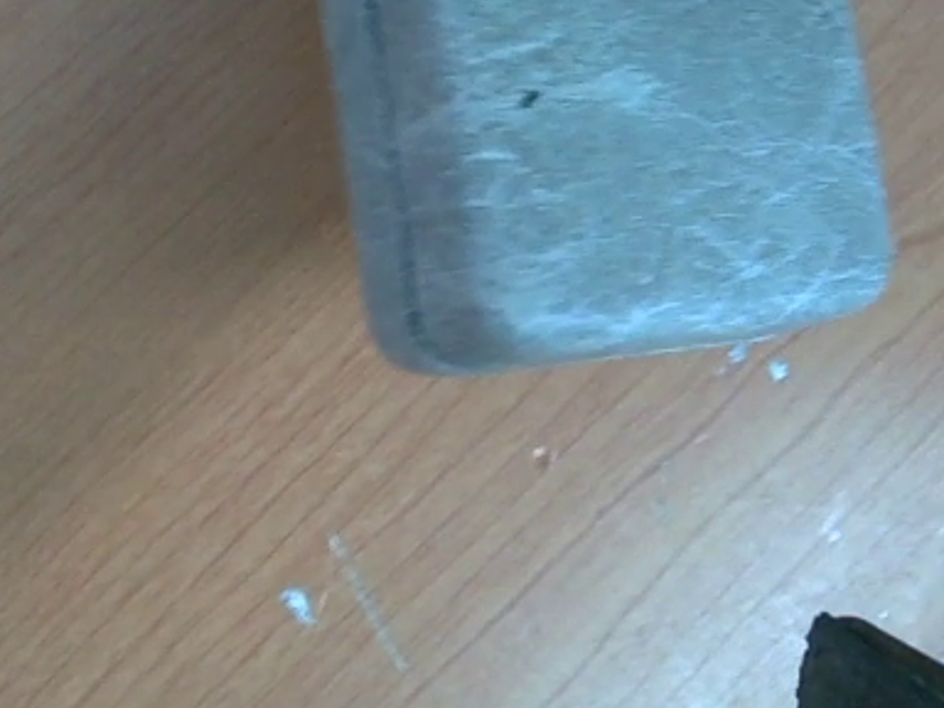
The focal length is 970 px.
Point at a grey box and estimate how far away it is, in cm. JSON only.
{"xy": [610, 133], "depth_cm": 11.1}
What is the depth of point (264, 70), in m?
0.183
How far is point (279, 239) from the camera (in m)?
0.182
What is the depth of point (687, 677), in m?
0.190
